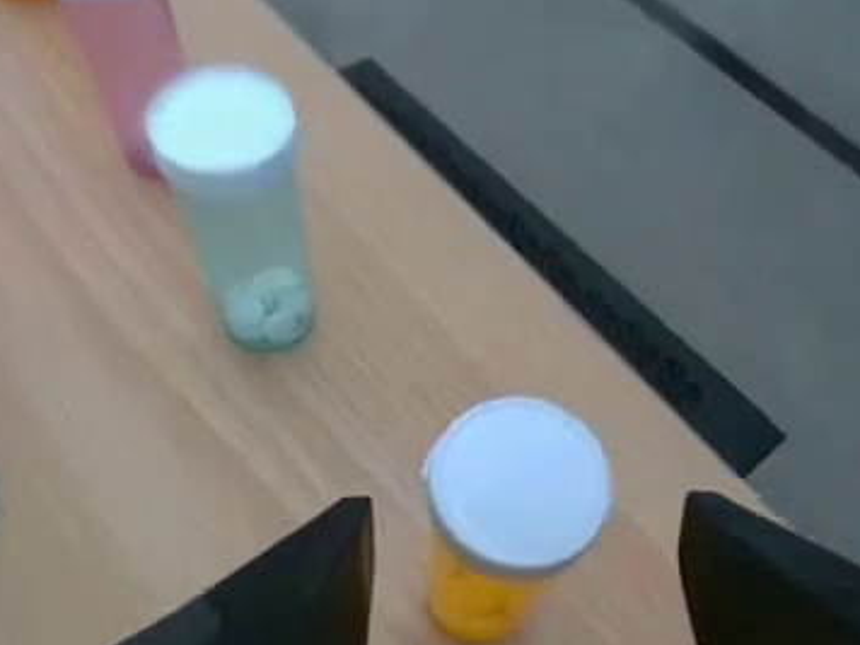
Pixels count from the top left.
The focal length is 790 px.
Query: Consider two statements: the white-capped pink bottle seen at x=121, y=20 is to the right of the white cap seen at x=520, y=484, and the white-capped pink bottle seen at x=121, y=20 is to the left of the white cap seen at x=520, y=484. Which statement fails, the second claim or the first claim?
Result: The first claim.
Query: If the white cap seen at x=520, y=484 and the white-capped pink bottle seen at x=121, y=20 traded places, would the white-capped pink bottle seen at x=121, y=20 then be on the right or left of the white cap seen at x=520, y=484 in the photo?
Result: Right.
